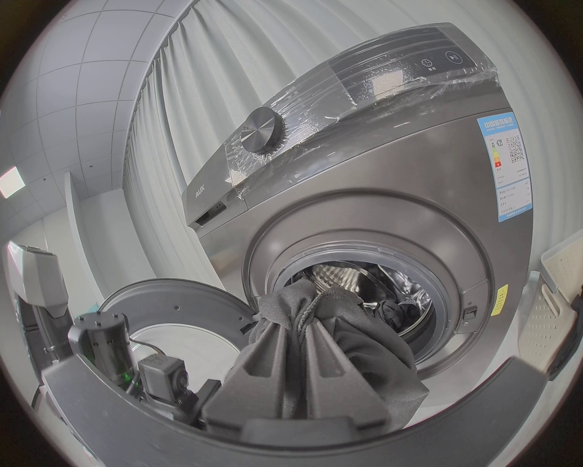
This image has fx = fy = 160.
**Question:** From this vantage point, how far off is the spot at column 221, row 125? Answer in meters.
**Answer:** The depth is 0.722 m.

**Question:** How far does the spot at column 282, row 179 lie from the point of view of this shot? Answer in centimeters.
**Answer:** Roughly 19.1 cm from the viewpoint.

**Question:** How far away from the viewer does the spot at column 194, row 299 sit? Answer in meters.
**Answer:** The spot at column 194, row 299 sits about 0.255 m away.

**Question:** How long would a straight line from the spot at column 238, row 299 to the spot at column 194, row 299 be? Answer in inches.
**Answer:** roughly 3.7 in

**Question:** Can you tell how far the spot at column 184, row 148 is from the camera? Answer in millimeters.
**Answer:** Estimated at 879 mm.

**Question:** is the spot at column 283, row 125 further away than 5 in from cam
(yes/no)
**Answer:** Yes.

